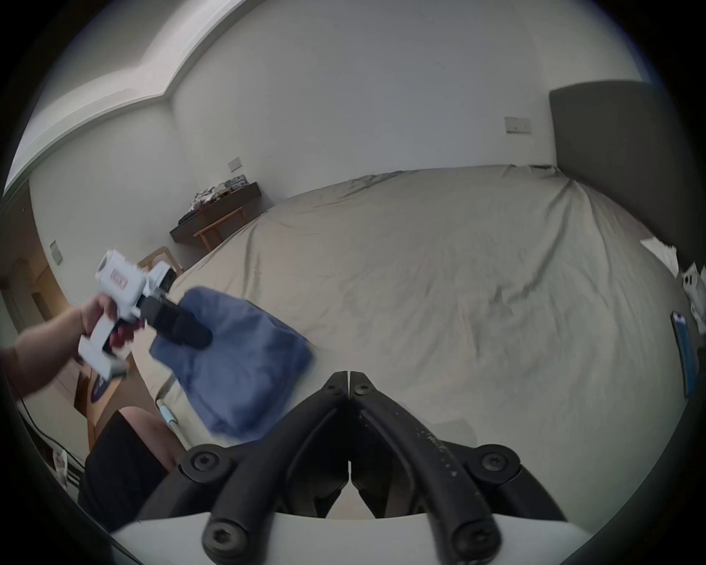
<question>Now find how far the spot at [506, 348] is from the spot at [490, 423].
(A) 0.031 m
(B) 0.089 m
(C) 0.151 m
(D) 0.052 m</question>
<answer>B</answer>
<question>Now find how far the spot at [209, 260] is from the spot at [276, 282].
(A) 0.974 m
(B) 0.626 m
(C) 1.513 m</question>
<answer>B</answer>
<question>Now find how far the spot at [397, 137] is from the spot at [282, 181].
(A) 0.538 m
(B) 0.302 m
(C) 1.705 m
(D) 0.958 m</question>
<answer>D</answer>
<question>Can you tell how far the spot at [282, 181] is from the camera?
(A) 2.958 m
(B) 5.790 m
(C) 1.511 m</question>
<answer>C</answer>
<question>the spot at [397, 137] further than 0.5 m from cam
(A) Yes
(B) No</question>
<answer>A</answer>
<question>Tell me the distance from the camera to the spot at [209, 260].
(A) 1.581 m
(B) 0.821 m</question>
<answer>B</answer>
<question>Tell me the distance from the viewpoint to the spot at [276, 282].
(A) 0.868 m
(B) 0.450 m
(C) 3.225 m
(D) 1.673 m</question>
<answer>B</answer>
